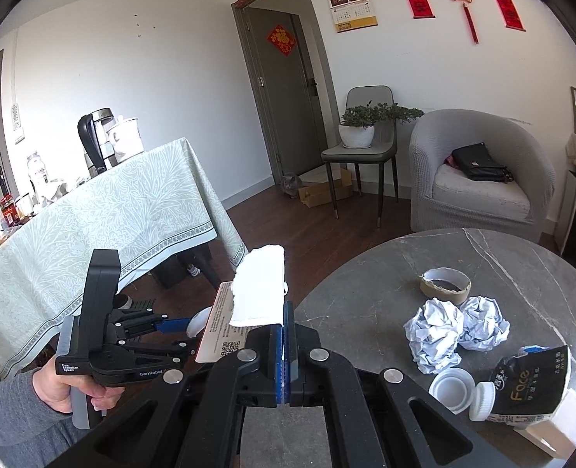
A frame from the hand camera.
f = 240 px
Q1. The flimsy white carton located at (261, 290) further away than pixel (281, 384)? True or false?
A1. true

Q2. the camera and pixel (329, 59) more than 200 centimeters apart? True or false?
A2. false

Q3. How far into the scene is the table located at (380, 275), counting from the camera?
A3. 26.6 centimeters

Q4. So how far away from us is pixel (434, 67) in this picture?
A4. 97.7 centimeters

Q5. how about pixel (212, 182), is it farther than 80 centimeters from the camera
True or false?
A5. true

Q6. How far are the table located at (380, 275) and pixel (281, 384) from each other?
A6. 22.6 centimeters

